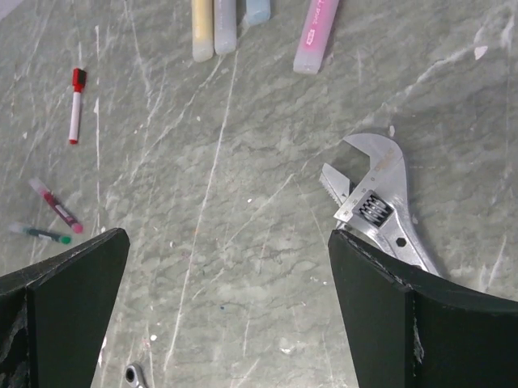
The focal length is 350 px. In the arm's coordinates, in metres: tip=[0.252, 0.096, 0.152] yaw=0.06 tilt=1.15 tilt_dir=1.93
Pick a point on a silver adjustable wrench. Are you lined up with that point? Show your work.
Silver adjustable wrench: pixel (372, 212)
Going straight down, the gripper lands at: (338, 247)
Gap right in the image ≈ 0.029 m
Gap up in the image ≈ 0.023 m
Image right, in the arm's axes = (cos(yaw), sin(yaw)) = (cos(0.06), sin(0.06)) = (0.998, 0.060)
Image up, in the arm's axes = (-sin(yaw), cos(yaw)) = (-0.060, 0.998)
Move = gap right · image right + gap up · image up = 0.029 · (0.998, 0.060) + 0.023 · (-0.060, 0.998) = (0.028, 0.025) m
Goal = tip + move = (0.252, 0.096) + (0.028, 0.025) = (0.280, 0.121) m
Distance to move = √(0.028² + 0.025²) = 0.038 m
Lined up (within 0.02 m)? 0.038 ≥ 0.02, so no
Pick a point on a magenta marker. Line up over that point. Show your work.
Magenta marker: pixel (39, 186)
Going straight down, the gripper lands at: (338, 247)
Gap right in the image ≈ -0.417 m
Gap up in the image ≈ 0.091 m
Image right, in the arm's axes = (cos(yaw), sin(yaw)) = (cos(0.06), sin(0.06)) = (0.998, 0.060)
Image up, in the arm's axes = (-sin(yaw), cos(yaw)) = (-0.060, 0.998)
Move = gap right · image right + gap up · image up = -0.417 · (0.998, 0.060) + 0.091 · (-0.060, 0.998) = (-0.422, 0.066) m
Goal = tip + move = (0.252, 0.096) + (-0.422, 0.066) = (-0.170, 0.162) m
Distance to move = √((-0.422)² + 0.066²) = 0.427 m
Already lined up (within 0.02 m)? 0.427 ≥ 0.02, so no
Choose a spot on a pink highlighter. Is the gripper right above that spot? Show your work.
Pink highlighter: pixel (307, 62)
Going straight down, the gripper lands at: (338, 247)
Gap right in the image ≈ -0.013 m
Gap up in the image ≈ 0.151 m
Image right, in the arm's axes = (cos(yaw), sin(yaw)) = (cos(0.06), sin(0.06)) = (0.998, 0.060)
Image up, in the arm's axes = (-sin(yaw), cos(yaw)) = (-0.060, 0.998)
Move = gap right · image right + gap up · image up = -0.013 · (0.998, 0.060) + 0.151 · (-0.060, 0.998) = (-0.022, 0.150) m
Goal = tip + move = (0.252, 0.096) + (-0.022, 0.150) = (0.230, 0.246) m
Distance to move = √((-0.022)² + 0.150²) = 0.152 m
Lined up (within 0.02 m)? 0.152 ≥ 0.02, so no
